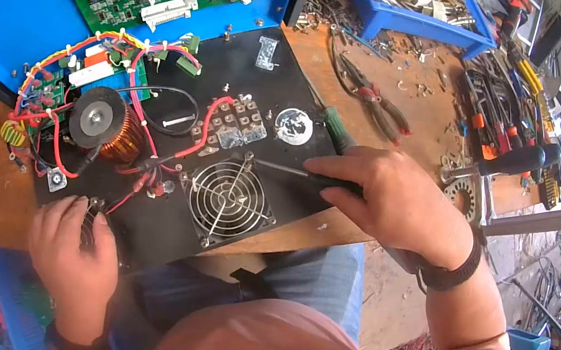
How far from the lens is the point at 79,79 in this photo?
231 mm

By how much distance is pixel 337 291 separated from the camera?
486mm

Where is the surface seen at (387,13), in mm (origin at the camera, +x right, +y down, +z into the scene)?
(173, -248, 364)

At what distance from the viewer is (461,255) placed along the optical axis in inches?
7.92

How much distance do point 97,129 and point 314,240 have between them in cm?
27.9

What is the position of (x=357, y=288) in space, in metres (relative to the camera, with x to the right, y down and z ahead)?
(0.158, 0.224, 0.517)

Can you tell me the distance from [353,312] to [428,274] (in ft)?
1.06

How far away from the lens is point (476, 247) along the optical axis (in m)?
0.21

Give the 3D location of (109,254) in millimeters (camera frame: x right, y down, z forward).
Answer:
(-156, 75, 218)

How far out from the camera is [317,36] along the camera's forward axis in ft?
1.34

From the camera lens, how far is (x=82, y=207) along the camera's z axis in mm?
228

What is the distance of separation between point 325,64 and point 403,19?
0.532 feet

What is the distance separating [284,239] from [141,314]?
0.942 ft

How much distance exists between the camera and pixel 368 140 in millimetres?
392

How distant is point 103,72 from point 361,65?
37.2 cm

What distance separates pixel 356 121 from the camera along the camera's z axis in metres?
0.39

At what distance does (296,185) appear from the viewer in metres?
0.33
